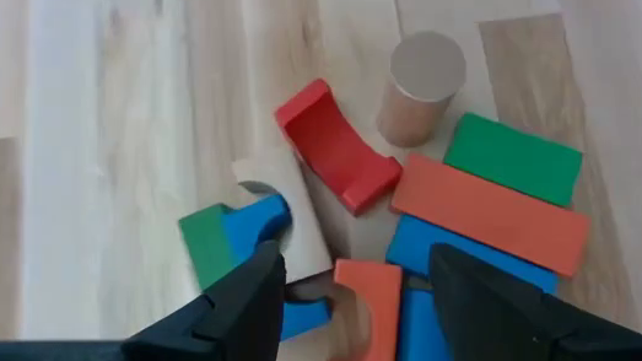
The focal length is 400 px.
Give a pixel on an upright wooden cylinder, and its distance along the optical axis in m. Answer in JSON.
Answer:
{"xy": [426, 82], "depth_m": 0.156}

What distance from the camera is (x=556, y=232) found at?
0.603 feet

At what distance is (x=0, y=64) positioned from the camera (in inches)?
9.26

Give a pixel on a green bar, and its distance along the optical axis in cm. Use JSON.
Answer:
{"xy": [513, 160], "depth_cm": 19.3}

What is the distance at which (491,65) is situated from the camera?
0.723ft

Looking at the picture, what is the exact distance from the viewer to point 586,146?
208mm

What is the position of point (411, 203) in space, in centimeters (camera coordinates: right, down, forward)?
(4.4, 1.1, 19.1)

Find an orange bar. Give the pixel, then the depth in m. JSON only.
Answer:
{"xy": [489, 215], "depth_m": 0.187}

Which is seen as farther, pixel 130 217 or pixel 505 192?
pixel 130 217

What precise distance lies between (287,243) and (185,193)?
71 millimetres

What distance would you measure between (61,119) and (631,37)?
322 millimetres

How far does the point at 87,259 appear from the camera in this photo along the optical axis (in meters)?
0.21

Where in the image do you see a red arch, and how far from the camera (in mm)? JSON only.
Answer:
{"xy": [335, 154], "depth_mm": 201}

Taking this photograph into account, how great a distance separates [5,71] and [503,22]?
29.0 centimetres

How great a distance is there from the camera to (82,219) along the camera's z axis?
212 millimetres

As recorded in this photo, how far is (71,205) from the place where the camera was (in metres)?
0.21

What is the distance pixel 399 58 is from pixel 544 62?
11.1 centimetres

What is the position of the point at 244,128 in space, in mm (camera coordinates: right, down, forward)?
(-42, -28, 219)

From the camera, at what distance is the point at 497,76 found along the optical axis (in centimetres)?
21.9

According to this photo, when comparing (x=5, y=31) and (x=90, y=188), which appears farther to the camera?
(x=5, y=31)

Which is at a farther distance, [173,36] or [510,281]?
[173,36]
